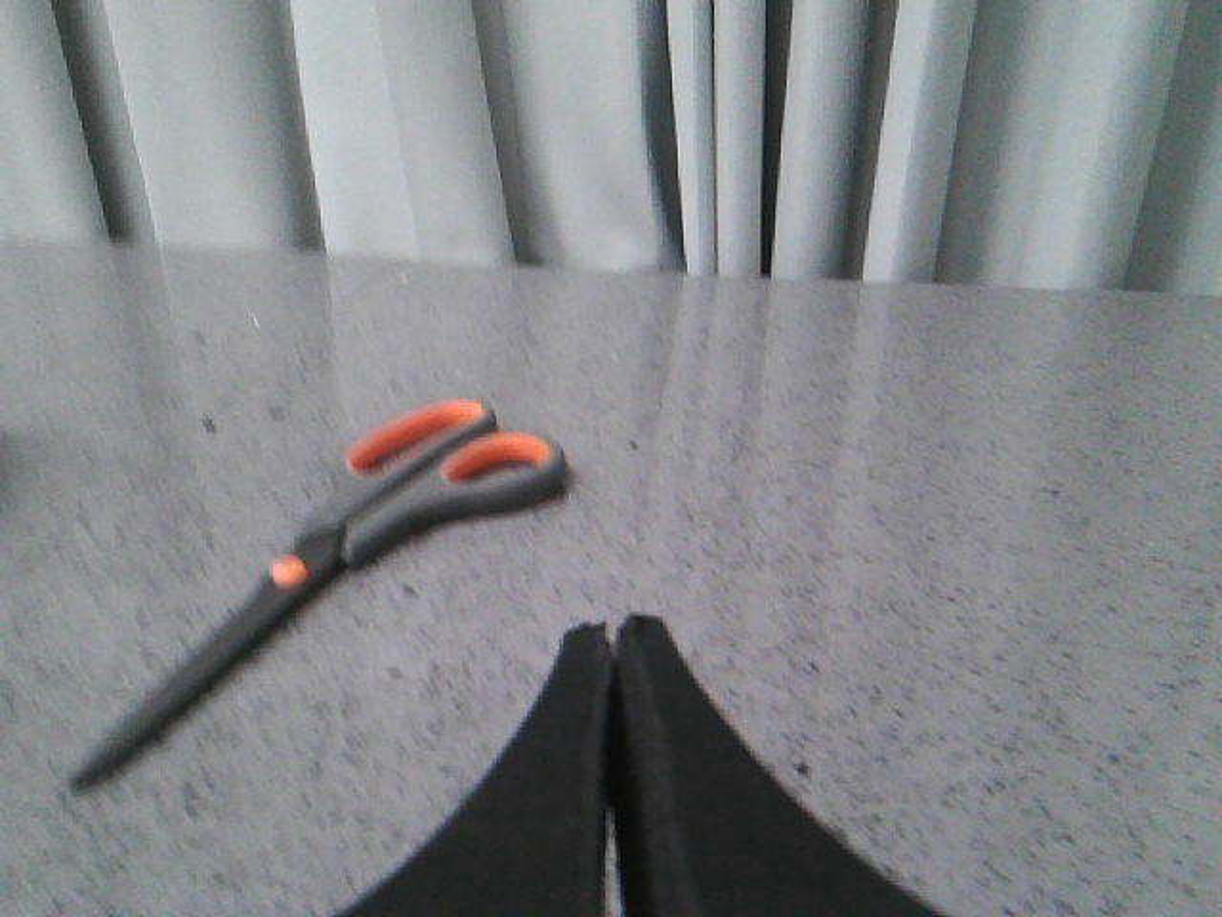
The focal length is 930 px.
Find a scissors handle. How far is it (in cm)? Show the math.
Position in the image: (510, 469)
Opposite edges: (346, 527), (560, 451)
Span in pixels = sqrt((560 - 346)^2 + (527 - 451)^2) = 227 px
Physical span: about 8.2 cm
Distance from the camera = focal length * physical span / span in pixels = 930 * 8.2 / 227 = 33.6 cm
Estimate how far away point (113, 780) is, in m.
0.217
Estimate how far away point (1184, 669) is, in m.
0.253
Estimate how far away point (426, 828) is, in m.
0.206
